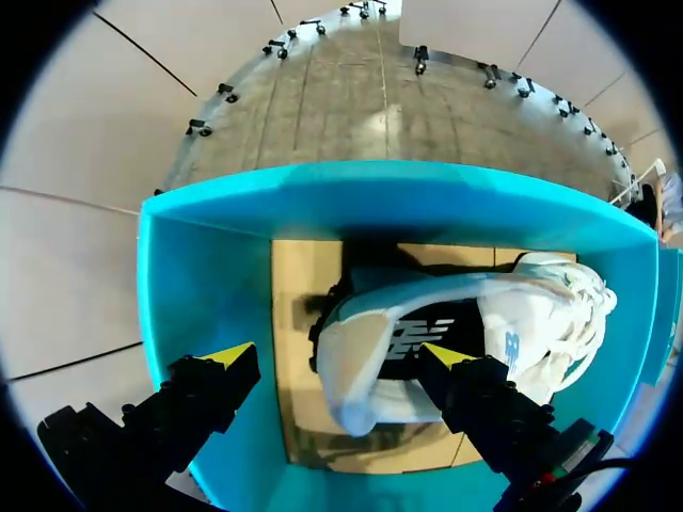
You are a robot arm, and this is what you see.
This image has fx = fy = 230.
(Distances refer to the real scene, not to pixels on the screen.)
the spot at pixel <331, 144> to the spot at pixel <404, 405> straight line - 111.7 cm
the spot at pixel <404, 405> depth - 10.0 cm
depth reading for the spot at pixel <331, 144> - 100.4 cm
